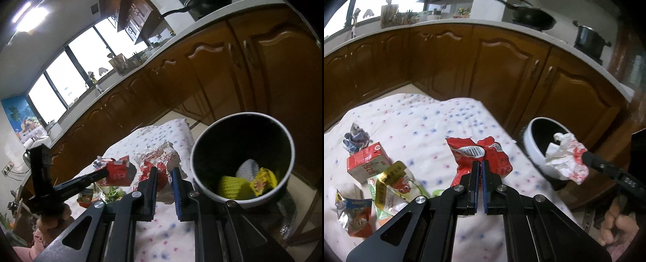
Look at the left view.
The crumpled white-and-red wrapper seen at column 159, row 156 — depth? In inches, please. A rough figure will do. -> 5 inches
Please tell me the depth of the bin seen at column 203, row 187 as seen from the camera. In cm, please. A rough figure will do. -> 17 centimetres
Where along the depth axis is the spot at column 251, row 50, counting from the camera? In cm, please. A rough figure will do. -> 26 centimetres
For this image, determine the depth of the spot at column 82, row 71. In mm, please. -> 1670 millimetres
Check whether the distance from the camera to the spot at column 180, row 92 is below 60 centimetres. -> no
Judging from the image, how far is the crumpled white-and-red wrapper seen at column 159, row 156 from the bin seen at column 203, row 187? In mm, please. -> 91 millimetres
